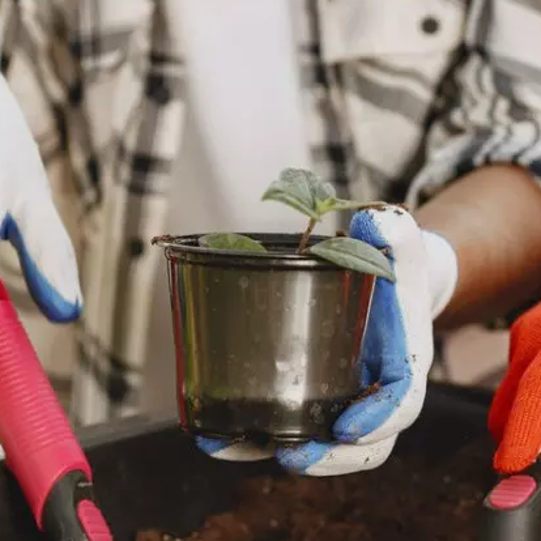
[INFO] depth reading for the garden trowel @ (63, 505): 113 cm
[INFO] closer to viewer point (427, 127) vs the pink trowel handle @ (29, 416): the pink trowel handle @ (29, 416)
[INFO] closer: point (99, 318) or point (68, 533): point (68, 533)
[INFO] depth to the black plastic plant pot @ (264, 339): 102 cm
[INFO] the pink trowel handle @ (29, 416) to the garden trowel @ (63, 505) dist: 5 cm
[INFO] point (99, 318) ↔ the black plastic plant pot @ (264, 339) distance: 49 cm
